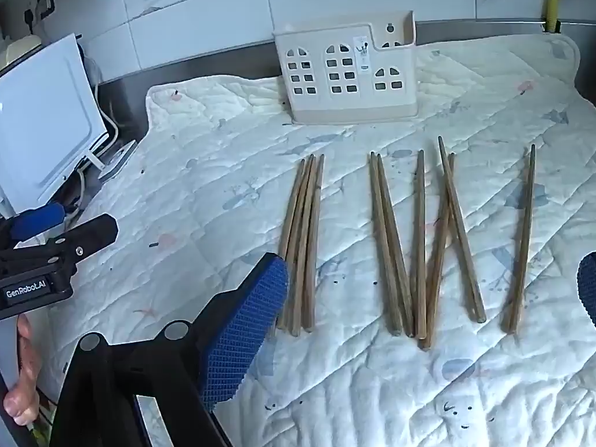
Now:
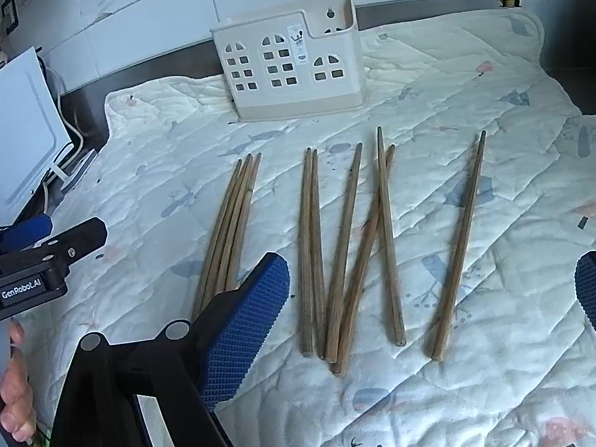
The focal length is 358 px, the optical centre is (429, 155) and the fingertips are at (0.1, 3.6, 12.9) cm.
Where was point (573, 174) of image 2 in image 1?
out of view
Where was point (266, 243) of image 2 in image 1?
[341, 236]
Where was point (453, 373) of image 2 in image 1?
[527, 343]
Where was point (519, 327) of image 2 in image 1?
[577, 306]
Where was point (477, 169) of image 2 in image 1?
[531, 177]
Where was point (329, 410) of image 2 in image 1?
[420, 381]
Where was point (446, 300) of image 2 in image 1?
[517, 285]
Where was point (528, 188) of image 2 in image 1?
[574, 195]
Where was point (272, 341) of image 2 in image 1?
[356, 323]
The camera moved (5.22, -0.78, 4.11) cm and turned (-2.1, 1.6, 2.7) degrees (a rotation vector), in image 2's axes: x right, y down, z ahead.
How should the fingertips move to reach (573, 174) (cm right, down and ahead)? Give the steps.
Match in image 1: out of view, so can't triangulate
Estimated depth ≈ 30.7 cm
Right of the camera ≈ 13.0 cm
Down from the camera ≈ 1.7 cm
From the fingertips = (right, down, depth) − fingertips = (13.0, 1.7, 30.7) − (0.1, 3.6, 12.9) = (12.9, -1.9, 17.8) cm
Between the fingers? no
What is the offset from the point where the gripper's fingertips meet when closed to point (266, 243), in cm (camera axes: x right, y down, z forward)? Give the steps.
Match in image 1: (341, 236)
Lens distortion: too large to triangulate
Estimated depth ≈ 27.2 cm
Right of the camera ≈ -13.7 cm
Down from the camera ≈ 7.4 cm
From the fingertips = (right, down, depth) − fingertips = (-13.7, 7.4, 27.2) − (0.1, 3.6, 12.9) = (-13.8, 3.8, 14.3) cm
Between the fingers? no
